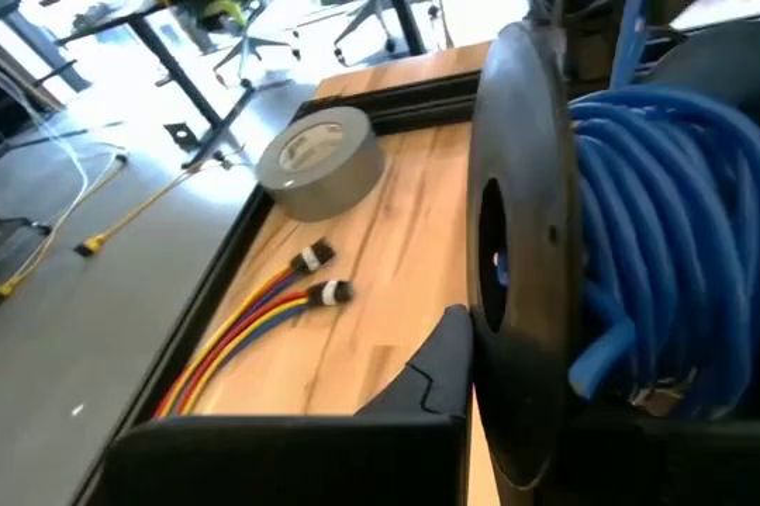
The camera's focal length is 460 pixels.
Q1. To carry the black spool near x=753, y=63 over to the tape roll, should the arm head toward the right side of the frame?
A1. No.

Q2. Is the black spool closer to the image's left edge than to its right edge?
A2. No.

